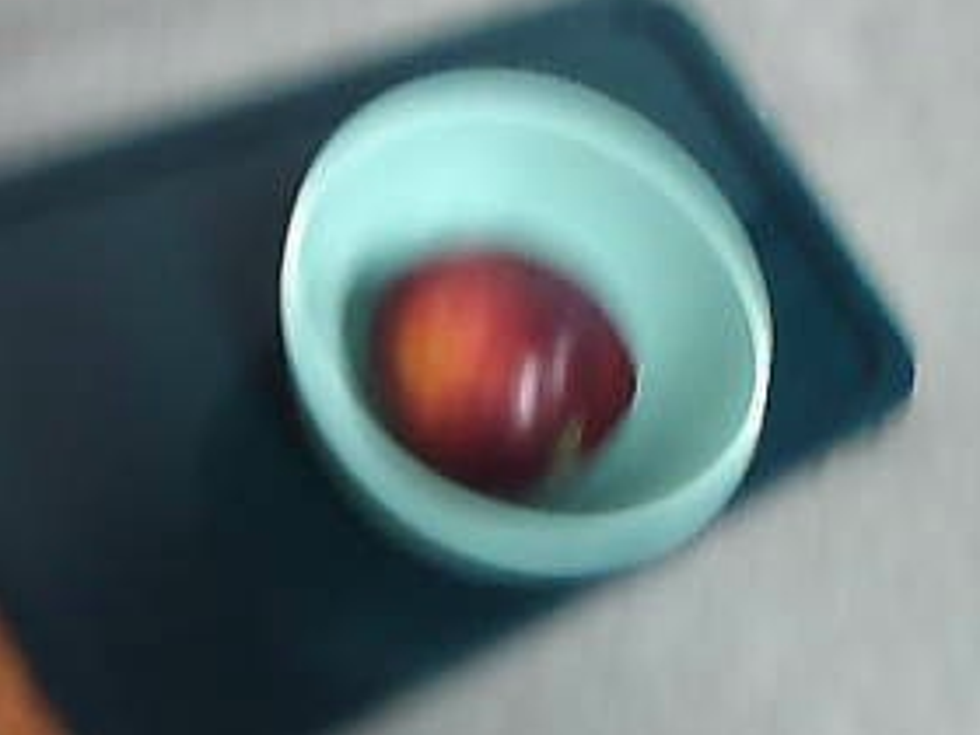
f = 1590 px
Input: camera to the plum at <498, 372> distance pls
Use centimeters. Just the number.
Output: 37.8
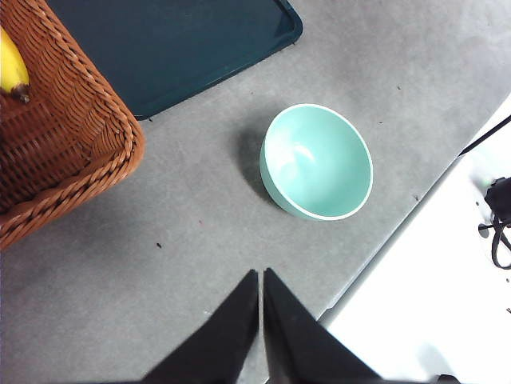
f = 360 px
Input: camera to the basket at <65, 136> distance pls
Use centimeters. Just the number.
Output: 31.0
